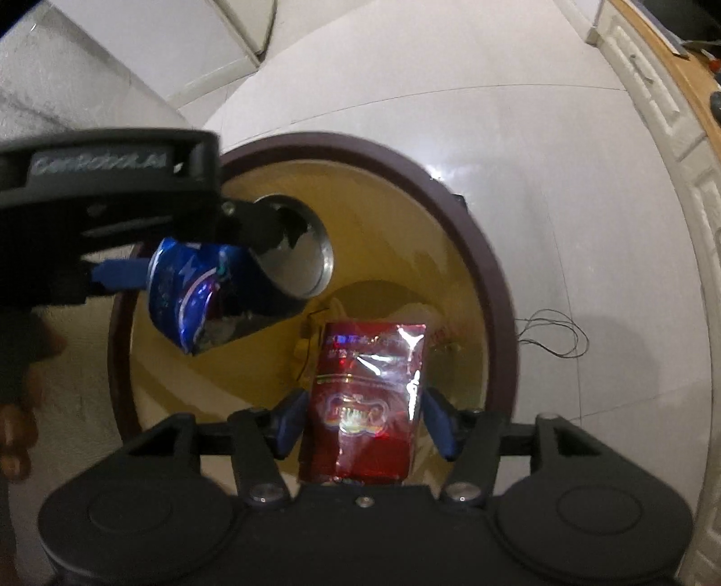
1. Between the point at x=580, y=231 and the point at x=380, y=329, which is further from where the shot was taken?
Of the two, the point at x=380, y=329 and the point at x=580, y=231, the farther is the point at x=580, y=231.
2. Looking at this photo, what's the depth of the point at x=440, y=51?
By my estimate, the point at x=440, y=51 is 68.6 cm from the camera.
3. Tell me how far into the scene the point at x=364, y=427 sits, measured from the camera.
In this image, the depth of the point at x=364, y=427 is roughly 12.2 cm.
4. The point at x=514, y=373 is how far from the camera?
By my estimate, the point at x=514, y=373 is 12.3 cm from the camera.
5. whats closer to the camera the point at x=85, y=331 or the point at x=351, y=335
Comparing how far the point at x=85, y=331 and the point at x=351, y=335 are from the camera, the nearer is the point at x=351, y=335.
6. What's the as-the-crow-flies distance from the point at x=514, y=373 to the point at x=440, y=51?
The direct distance between the point at x=514, y=373 and the point at x=440, y=51 works out to 93.6 cm.
7. How much distance lies between the point at x=580, y=231 and the point at x=351, y=335, point to point?
The actual distance between the point at x=580, y=231 and the point at x=351, y=335 is close to 65.3 cm.
